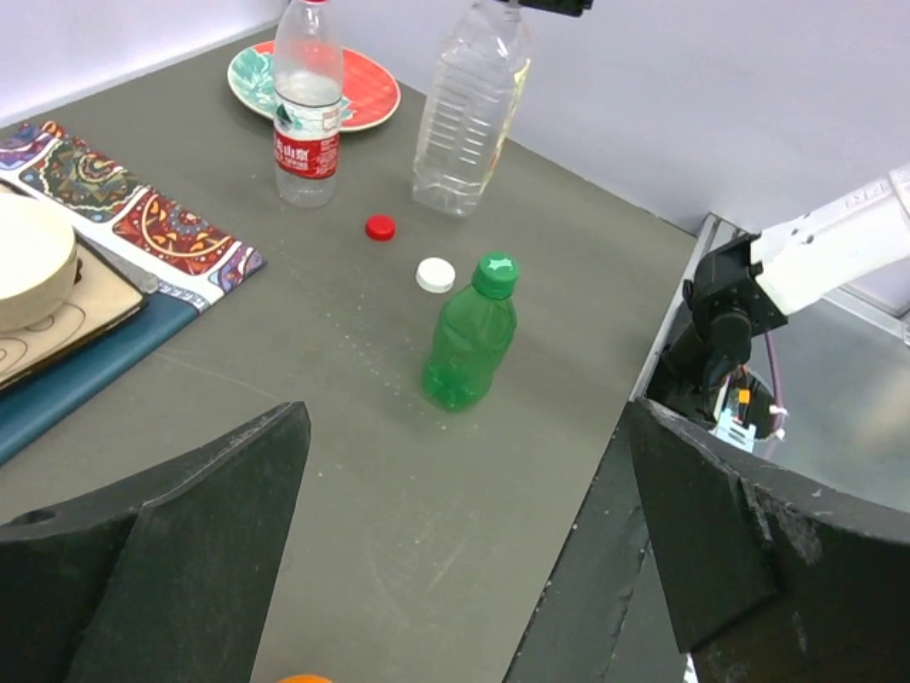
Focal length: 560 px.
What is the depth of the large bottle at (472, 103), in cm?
53.4
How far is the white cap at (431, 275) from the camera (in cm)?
59.0
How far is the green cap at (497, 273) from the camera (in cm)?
40.5
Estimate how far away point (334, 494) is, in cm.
42.7
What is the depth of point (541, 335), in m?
0.578
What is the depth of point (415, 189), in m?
0.623
